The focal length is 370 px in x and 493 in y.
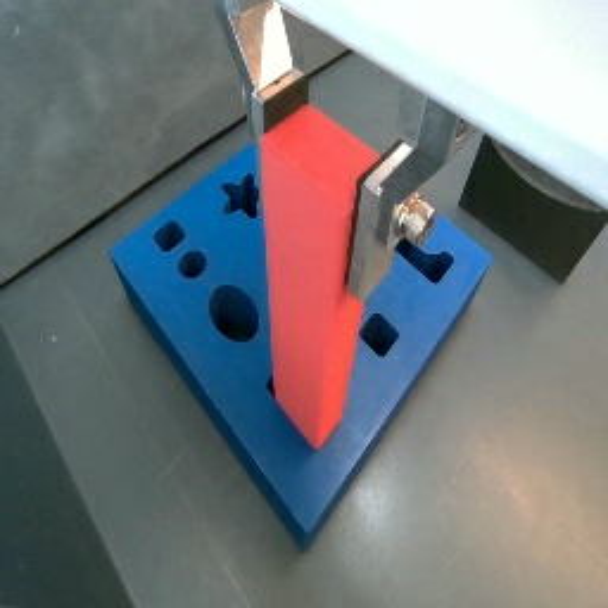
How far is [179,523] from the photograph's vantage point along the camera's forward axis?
26.0 centimetres

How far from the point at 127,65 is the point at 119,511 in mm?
332

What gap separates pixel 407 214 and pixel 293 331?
0.082m

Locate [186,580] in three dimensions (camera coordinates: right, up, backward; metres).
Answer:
(-0.073, -0.136, -0.244)

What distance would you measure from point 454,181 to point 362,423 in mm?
288

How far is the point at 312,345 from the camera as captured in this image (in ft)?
0.576

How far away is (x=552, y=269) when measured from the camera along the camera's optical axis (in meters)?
0.366

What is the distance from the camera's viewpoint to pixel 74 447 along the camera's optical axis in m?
0.282

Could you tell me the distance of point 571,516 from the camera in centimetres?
26.7

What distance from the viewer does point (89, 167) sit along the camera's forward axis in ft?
1.238

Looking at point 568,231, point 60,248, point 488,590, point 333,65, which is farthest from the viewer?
point 333,65

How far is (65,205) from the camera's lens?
368 millimetres

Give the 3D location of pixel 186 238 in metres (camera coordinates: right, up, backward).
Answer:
(-0.093, 0.043, -0.313)

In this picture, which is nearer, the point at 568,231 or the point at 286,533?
the point at 286,533

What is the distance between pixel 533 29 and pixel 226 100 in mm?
438

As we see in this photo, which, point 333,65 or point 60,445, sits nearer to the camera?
point 60,445

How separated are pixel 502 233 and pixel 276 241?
32.6 centimetres

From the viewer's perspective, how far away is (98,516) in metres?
0.261

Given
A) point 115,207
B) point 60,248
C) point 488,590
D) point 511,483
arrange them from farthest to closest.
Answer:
point 115,207, point 60,248, point 511,483, point 488,590

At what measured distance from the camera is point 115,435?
0.287m

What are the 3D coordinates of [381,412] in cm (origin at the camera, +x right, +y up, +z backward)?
(5.6, -5.3, -24.9)

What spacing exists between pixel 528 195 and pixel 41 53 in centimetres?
47.6

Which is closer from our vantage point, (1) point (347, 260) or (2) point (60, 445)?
(1) point (347, 260)
